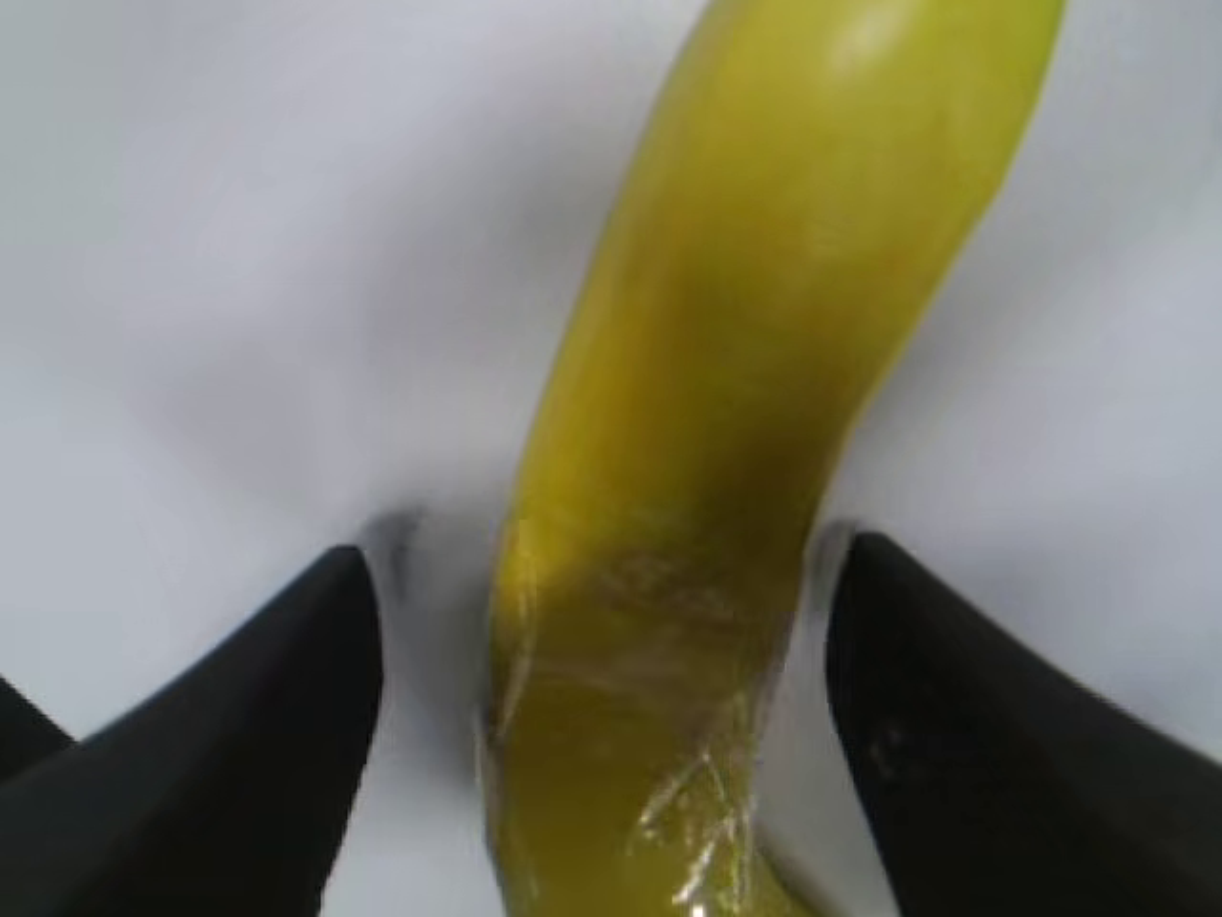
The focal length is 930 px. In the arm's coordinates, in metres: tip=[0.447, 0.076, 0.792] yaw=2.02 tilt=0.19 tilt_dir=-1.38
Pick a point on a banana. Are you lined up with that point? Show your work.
Banana: pixel (764, 459)
Going straight down, the gripper lands at: (608, 611)
Gap right in the picture ~ 0.020 m
Gap up in the picture ~ 0.020 m
Picture right, in the arm's axes = (cos(yaw), sin(yaw)) = (cos(2.02), sin(2.02)) = (-0.434, 0.901)
Picture up, in the arm's axes = (-sin(yaw), cos(yaw)) = (-0.901, -0.434)
Move = gap right * picture right + gap up * picture up = 0.020 * (-0.434, 0.901) + 0.020 * (-0.901, -0.434) = (-0.027, 0.009) m
Goal = tip + move = (0.447, 0.076) + (-0.027, 0.009) = (0.420, 0.085) m
Length of the move = sqrt((-0.027)**2 + 0.009**2) = 0.028 m
Lined up (within 0.02 m)? 0.028 >= 0.02, so no
